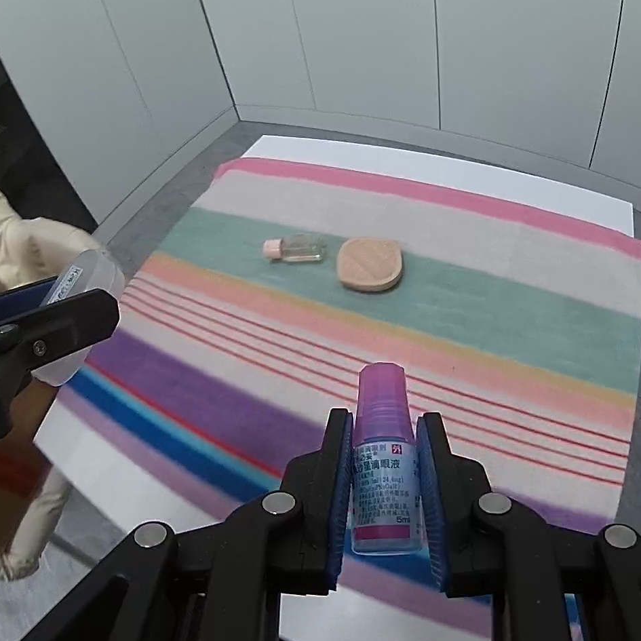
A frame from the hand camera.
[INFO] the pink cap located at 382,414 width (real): 0.014m
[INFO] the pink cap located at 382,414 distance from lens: 0.112m
